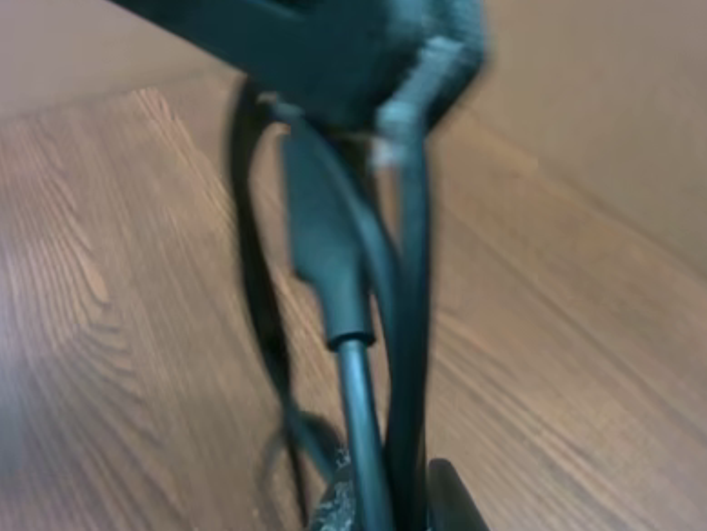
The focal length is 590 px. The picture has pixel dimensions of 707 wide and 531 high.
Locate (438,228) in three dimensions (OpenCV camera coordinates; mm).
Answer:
(98, -42, 666)

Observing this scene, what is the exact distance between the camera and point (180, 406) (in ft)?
1.685

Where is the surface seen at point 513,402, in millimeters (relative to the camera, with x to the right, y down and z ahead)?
(137, 117, 489)

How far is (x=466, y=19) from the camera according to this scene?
0.063m

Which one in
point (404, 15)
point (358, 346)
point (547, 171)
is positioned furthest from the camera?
point (547, 171)

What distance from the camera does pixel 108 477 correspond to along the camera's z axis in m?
0.470

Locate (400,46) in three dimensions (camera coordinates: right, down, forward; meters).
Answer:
(0.005, -0.023, 0.062)

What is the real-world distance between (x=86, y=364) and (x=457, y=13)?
1.856ft

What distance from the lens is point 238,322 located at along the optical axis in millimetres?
581

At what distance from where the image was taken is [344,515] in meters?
0.071

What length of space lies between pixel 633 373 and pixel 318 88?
514 millimetres

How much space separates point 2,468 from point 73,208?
1.133 feet

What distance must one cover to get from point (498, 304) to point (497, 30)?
0.396 meters

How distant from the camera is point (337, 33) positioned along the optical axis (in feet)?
0.217

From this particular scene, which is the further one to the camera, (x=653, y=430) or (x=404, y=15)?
(x=653, y=430)

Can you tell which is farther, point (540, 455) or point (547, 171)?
point (547, 171)

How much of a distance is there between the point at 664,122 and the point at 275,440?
0.488 m

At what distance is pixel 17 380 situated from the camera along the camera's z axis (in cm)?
54.8

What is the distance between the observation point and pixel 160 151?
0.825 m

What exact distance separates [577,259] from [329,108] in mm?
601

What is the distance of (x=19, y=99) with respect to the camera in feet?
2.999

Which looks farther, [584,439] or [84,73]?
[84,73]

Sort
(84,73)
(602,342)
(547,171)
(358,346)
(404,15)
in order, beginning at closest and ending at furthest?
(404,15)
(358,346)
(602,342)
(547,171)
(84,73)
